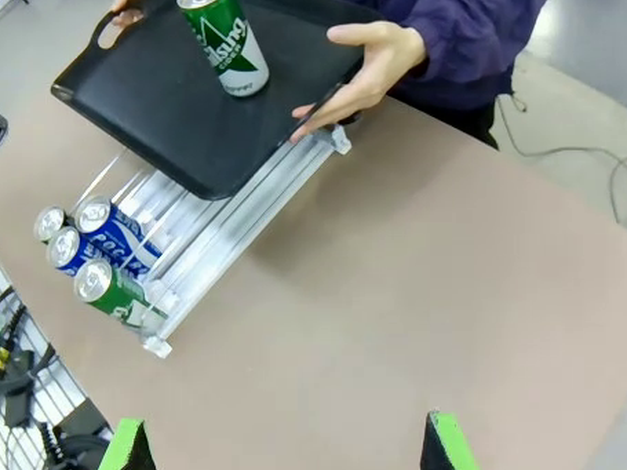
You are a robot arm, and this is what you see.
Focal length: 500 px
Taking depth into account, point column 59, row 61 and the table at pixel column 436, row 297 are 274.4 cm apart.
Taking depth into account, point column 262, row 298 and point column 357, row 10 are 36.7 cm apart.
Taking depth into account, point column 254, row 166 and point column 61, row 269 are 26.2 cm apart.
